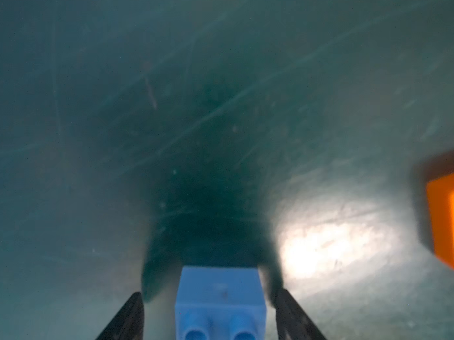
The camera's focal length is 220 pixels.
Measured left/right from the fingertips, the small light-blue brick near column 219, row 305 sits 0.2 in to the right.
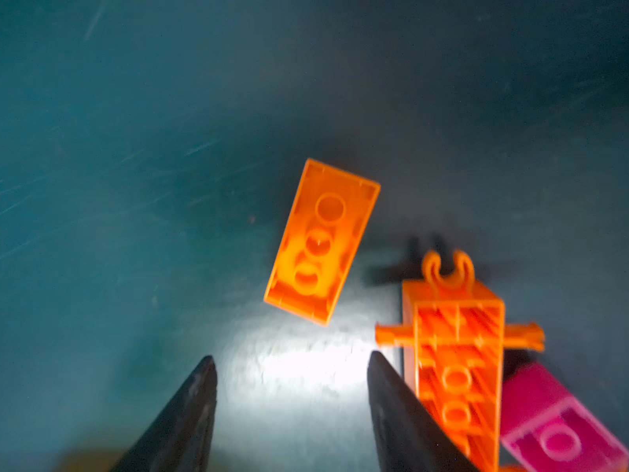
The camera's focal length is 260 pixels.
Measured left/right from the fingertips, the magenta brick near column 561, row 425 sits 4.4 in to the right.
